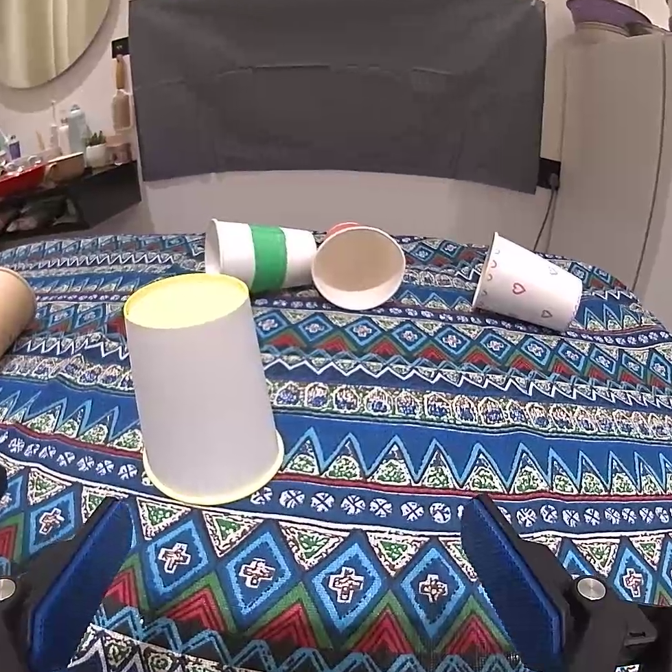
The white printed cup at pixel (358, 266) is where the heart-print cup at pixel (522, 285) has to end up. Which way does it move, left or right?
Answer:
Left
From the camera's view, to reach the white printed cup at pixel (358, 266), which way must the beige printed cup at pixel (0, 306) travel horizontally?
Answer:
Right
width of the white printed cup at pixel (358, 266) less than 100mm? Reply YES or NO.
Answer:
YES
